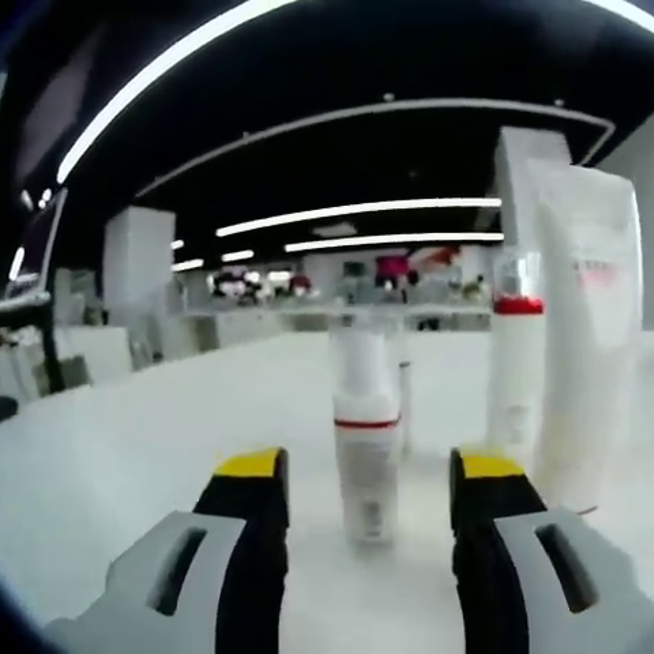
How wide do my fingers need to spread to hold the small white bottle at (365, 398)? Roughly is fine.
3cm
